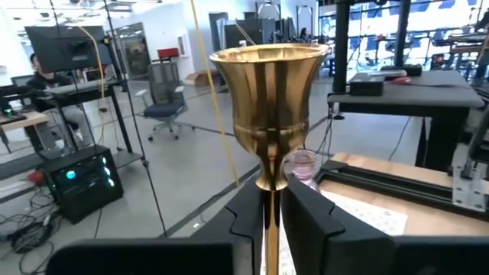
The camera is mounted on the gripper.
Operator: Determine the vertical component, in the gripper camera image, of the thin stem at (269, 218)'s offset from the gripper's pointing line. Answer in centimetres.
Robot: Down: 0.6cm
